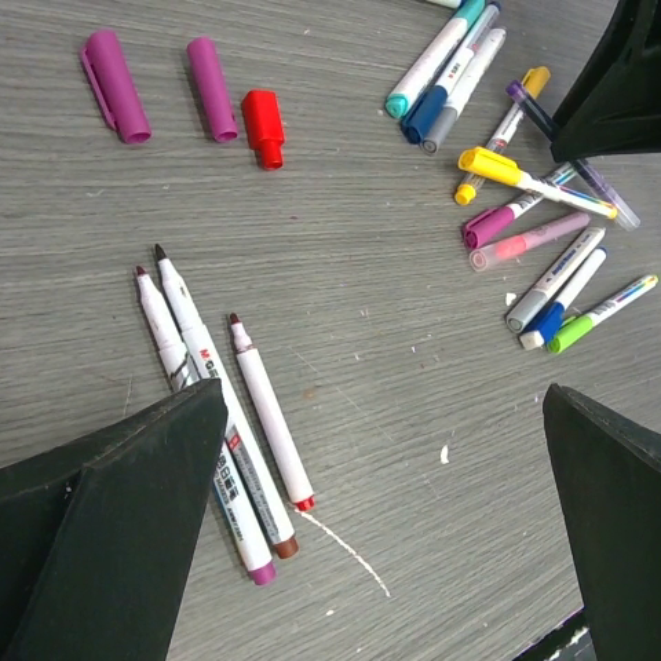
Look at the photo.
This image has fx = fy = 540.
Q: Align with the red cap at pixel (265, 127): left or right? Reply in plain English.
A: The answer is left.
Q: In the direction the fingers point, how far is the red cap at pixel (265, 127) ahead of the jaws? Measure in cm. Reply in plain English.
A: Around 14.0 cm forward.
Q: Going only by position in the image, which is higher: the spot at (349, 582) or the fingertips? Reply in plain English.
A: In the image, the fingertips appear higher than the spot at (349, 582).
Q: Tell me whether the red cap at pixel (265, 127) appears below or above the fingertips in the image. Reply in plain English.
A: In the image, the red cap at pixel (265, 127) is above the fingertips.
